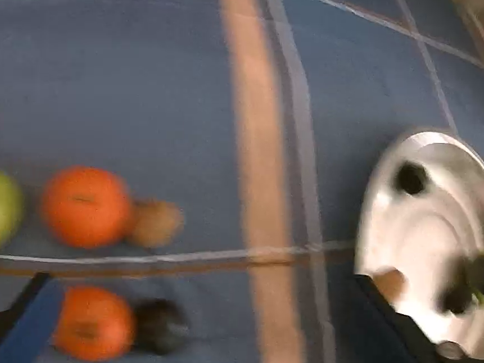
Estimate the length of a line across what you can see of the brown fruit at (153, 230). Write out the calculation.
True size ≈ 2.5 cm
Endpoints: (149, 248), (161, 200)
Apparent size = √((161 − 149)² + (248 − 200)²) = 49 px
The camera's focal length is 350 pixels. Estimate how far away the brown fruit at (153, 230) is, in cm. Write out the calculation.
Distance = focal length × true size ÷ apparent size = 350 × 2.5 ÷ 49 = 17.9 cm
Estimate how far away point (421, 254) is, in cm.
23.2
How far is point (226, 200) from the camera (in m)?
0.200
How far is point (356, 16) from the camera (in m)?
0.296
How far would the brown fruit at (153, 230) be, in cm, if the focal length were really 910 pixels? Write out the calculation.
Distance = focal length × true size ÷ apparent size = 910 × 2.5 ÷ 49 = 46.4 cm
